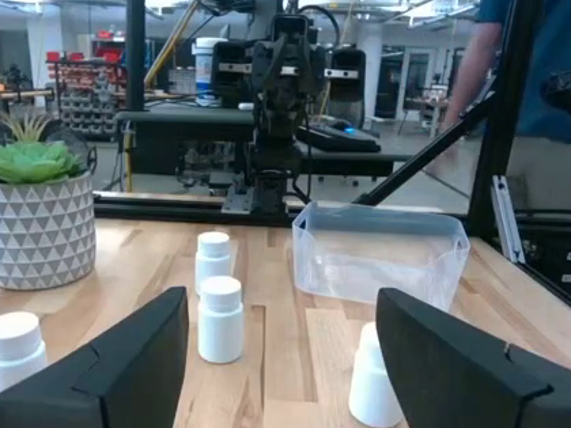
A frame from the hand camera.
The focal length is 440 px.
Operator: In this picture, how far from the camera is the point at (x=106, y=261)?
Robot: 600 mm.
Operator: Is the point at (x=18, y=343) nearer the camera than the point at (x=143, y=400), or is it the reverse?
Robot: The point at (x=143, y=400).
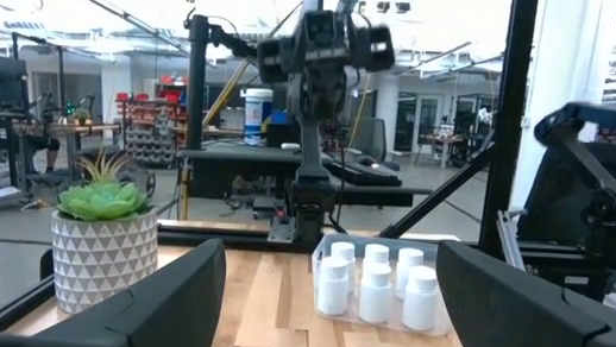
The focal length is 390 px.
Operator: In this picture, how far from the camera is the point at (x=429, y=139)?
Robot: 4831 mm.
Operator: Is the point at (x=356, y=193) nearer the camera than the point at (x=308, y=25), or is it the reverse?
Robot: The point at (x=308, y=25).
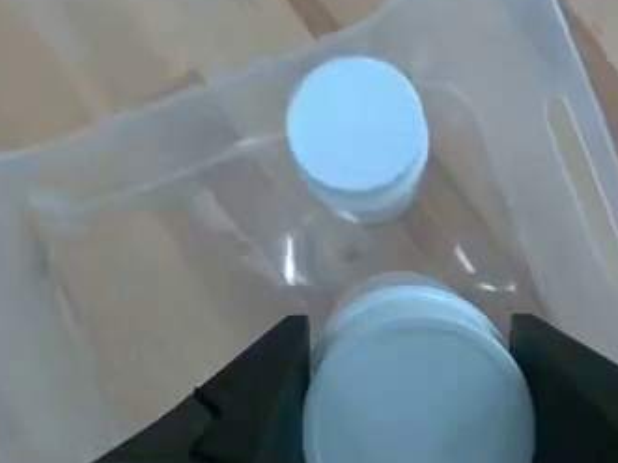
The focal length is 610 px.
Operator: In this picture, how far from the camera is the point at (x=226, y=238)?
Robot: 236 mm.
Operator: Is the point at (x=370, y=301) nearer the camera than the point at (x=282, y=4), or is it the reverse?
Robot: The point at (x=370, y=301).
